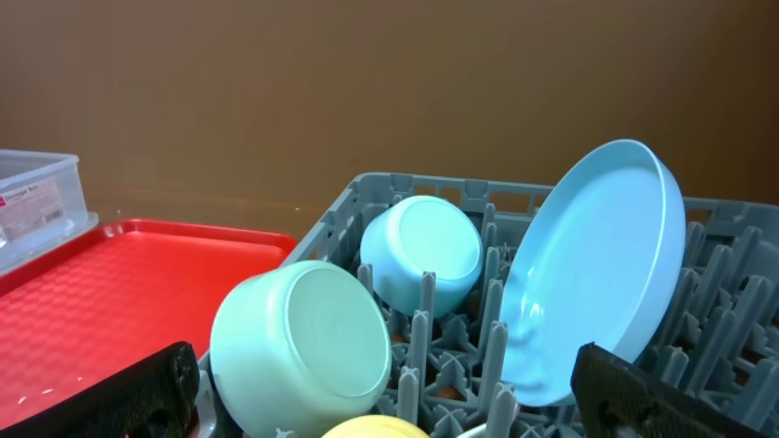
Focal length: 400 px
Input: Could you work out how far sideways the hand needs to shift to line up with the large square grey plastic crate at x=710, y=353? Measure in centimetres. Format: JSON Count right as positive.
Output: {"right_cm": 27.4}
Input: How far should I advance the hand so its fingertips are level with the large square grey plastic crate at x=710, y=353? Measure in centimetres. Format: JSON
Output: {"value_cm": 18.4}
